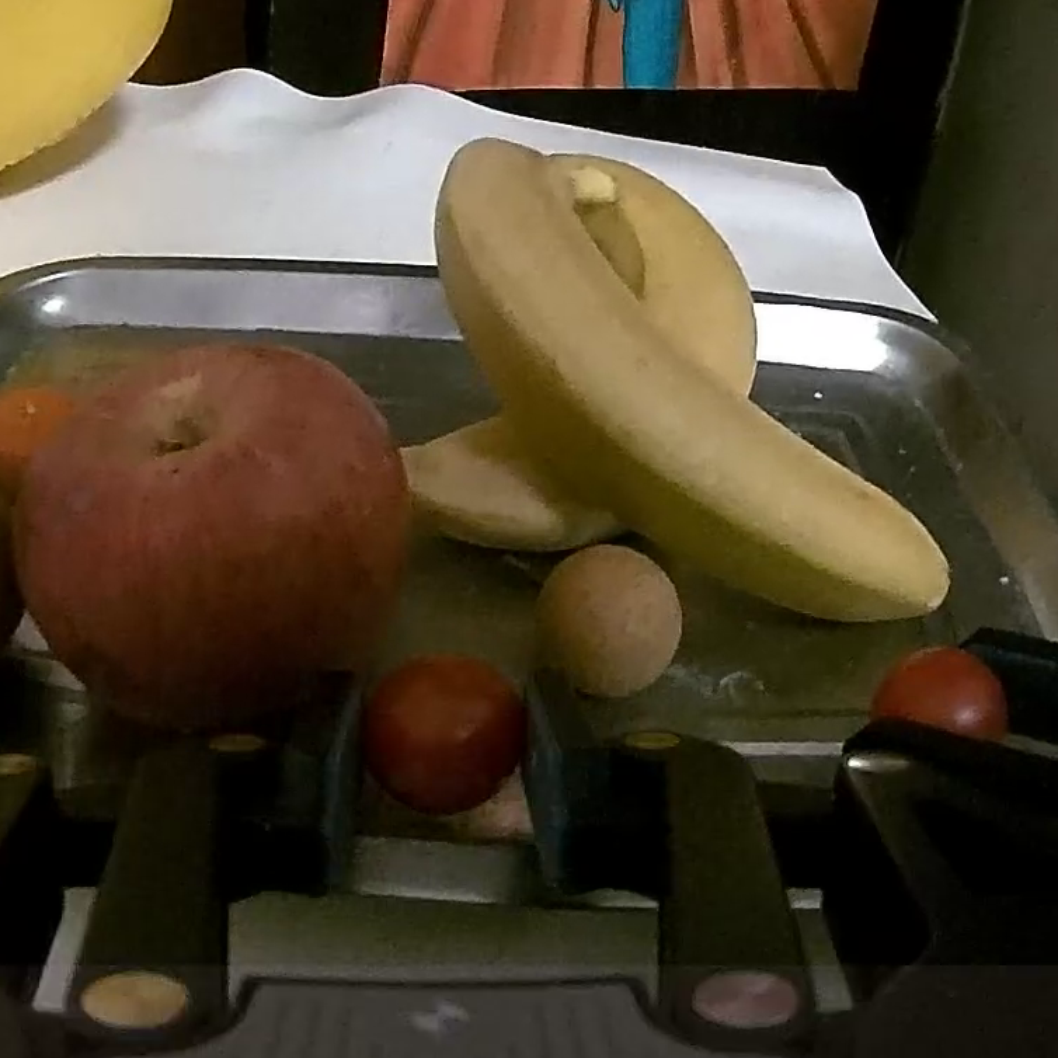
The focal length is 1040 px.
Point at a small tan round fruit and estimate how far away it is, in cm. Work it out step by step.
Pixel: (606, 618)
Edge pixels: (591, 549), (631, 695)
Span in the image = √((631 − 591)² + (695 − 549)²) = 151 px
Physical span ≈ 2.8 cm
Depth = focal length × physical span / span in the image = 1040 × 2.8 / 151 = 19.3 cm
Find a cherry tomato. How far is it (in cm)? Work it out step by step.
Pixel: (444, 731)
Edge pixels: (443, 655), (443, 815)
Span in the image = 815 − 655 = 160 px
Physical span ≈ 2.4 cm
Depth = focal length × physical span / span in the image = 1040 × 2.4 / 160 = 15.6 cm
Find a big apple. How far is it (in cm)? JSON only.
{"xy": [208, 531], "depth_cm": 14.9}
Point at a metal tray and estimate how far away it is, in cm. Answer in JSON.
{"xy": [978, 439], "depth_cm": 25.9}
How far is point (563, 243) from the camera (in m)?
0.20
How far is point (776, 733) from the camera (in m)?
0.18
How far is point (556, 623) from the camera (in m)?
0.19
